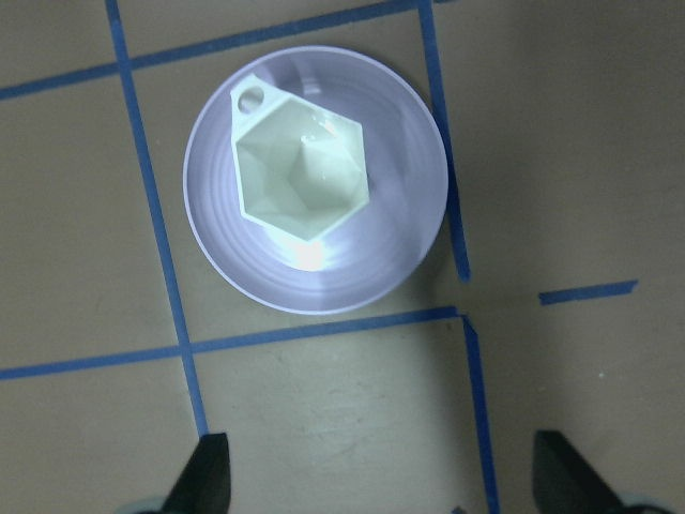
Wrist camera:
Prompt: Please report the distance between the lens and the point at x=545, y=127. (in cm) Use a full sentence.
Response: The camera is separated from the point at x=545, y=127 by 36.9 centimetres.

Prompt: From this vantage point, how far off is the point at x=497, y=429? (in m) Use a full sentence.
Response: The distance between the lens and the point at x=497, y=429 is 0.410 metres.

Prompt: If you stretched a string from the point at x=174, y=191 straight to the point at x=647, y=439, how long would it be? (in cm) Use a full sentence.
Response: The straight-line distance between the point at x=174, y=191 and the point at x=647, y=439 is 43.3 centimetres.

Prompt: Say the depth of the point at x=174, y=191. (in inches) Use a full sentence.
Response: The depth of the point at x=174, y=191 is 16.0 inches.

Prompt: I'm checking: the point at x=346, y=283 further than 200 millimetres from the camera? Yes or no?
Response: Yes.

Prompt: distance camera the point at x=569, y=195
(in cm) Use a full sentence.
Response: The camera is separated from the point at x=569, y=195 by 37.5 centimetres.

